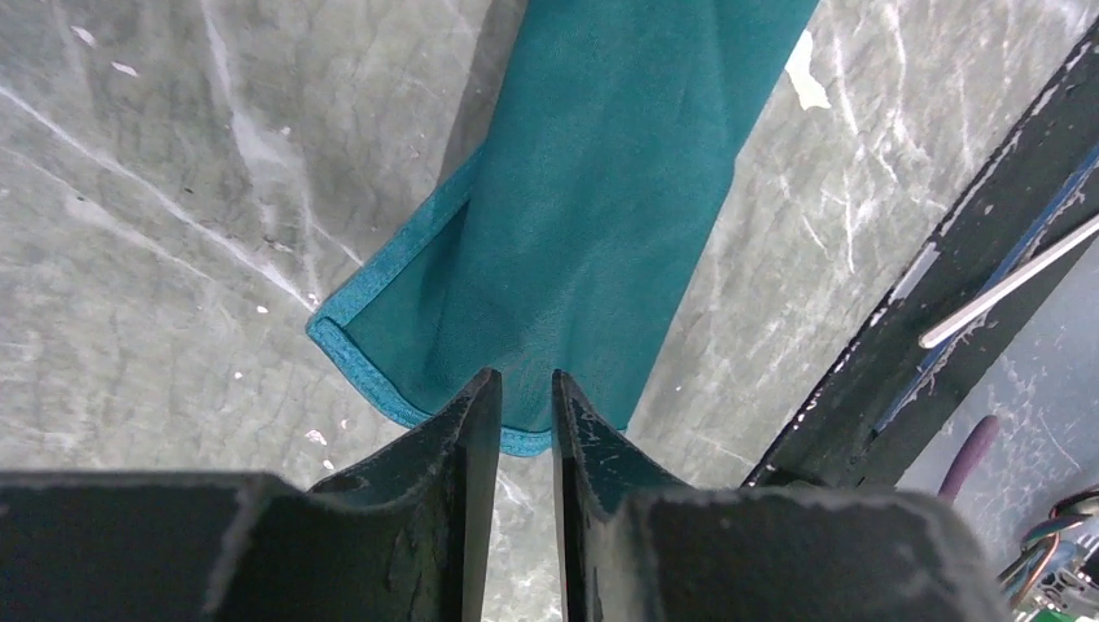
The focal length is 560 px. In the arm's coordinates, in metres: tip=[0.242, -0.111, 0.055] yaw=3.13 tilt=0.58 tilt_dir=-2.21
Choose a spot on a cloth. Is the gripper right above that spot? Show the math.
Cloth: at (528, 277)
Spot straight below the gripper: (505, 349)
Offset right in the picture ≈ 0.008 m
Offset up in the picture ≈ 0.021 m
Picture right, in the arm's axes = (cos(yaw), sin(yaw)) = (cos(3.13), sin(3.13)) = (-1.000, 0.012)
Picture up, in the arm's axes = (-sin(yaw), cos(yaw)) = (-0.012, -1.000)
Move = offset right × picture right + offset up × picture up = 0.008 × (-1.000, 0.012) + 0.021 × (-0.012, -1.000) = (-0.008, -0.021) m
New position = tip + move = (0.242, -0.111) + (-0.008, -0.021) = (0.234, -0.132) m
Length of the move = √((-0.008)² + (-0.021)²) = 0.022 m
Lined up (within 0.02 m)? 0.022 ≥ 0.02, so no
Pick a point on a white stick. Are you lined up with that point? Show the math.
White stick: at (967, 314)
Spot straight below the gripper: (505, 349)
Offset right in the picture ≈ 0.251 m
Offset up in the picture ≈ -0.037 m, after correcting for the viewing angle (in raw pixels, the point is above the landing spot)
Picture right, in the arm's axes = (cos(yaw), sin(yaw)) = (cos(3.13), sin(3.13)) = (-1.000, 0.012)
Picture up, in the arm's axes = (-sin(yaw), cos(yaw)) = (-0.012, -1.000)
Move = offset right × picture right + offset up × picture up = 0.251 × (-1.000, 0.012) + (-0.037) × (-0.012, -1.000) = (-0.251, 0.040) m
New position = tip + move = (0.242, -0.111) + (-0.251, 0.040) = (-0.009, -0.071) m
Length of the move = √((-0.251)² + 0.040²) = 0.254 m
Lined up (within 0.02 m)? 0.254 ≥ 0.02, so no
